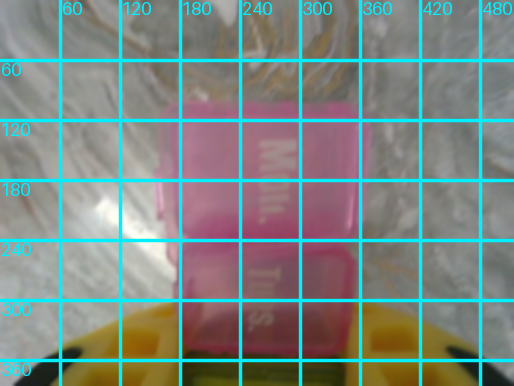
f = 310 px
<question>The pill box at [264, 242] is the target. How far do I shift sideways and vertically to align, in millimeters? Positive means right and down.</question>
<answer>+0, -33</answer>
